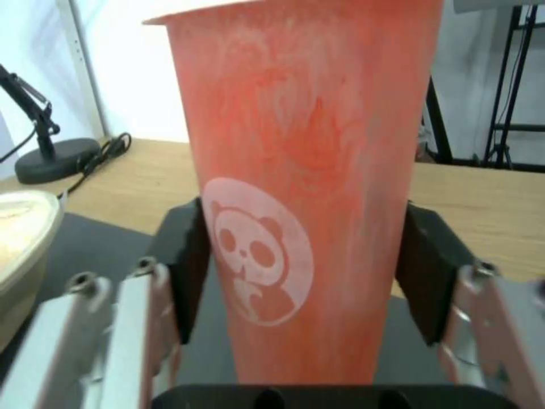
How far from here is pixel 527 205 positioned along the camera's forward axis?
1.035 ft

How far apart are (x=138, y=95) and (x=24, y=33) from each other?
0.317m

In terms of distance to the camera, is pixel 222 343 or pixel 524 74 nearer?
pixel 222 343

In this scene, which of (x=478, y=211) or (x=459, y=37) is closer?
(x=478, y=211)

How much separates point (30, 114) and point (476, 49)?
102.36 inches

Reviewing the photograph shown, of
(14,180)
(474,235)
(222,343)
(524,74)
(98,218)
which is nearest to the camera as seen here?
(222,343)

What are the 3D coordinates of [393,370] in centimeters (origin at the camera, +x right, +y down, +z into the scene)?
(8.1, 8.4, 18.5)

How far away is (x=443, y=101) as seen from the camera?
7.351 feet

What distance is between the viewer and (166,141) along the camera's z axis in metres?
0.629

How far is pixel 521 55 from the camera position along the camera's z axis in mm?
1348

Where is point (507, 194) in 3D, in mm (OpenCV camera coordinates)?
(287, -9, 336)

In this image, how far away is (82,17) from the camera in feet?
2.076

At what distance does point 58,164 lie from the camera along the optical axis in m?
0.509

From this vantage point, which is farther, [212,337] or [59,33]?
[59,33]

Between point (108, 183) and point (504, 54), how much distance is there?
2.353 meters

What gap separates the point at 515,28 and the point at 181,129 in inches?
83.41

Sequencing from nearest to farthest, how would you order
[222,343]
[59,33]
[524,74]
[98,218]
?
[222,343], [98,218], [59,33], [524,74]

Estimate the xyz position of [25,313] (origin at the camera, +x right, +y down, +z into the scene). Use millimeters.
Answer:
(-227, 75, 250)

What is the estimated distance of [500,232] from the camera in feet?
0.929

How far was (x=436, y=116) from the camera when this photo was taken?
1798 millimetres

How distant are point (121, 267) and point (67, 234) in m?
0.123

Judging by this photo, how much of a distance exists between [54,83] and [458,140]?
2614 mm

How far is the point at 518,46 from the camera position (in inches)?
69.50
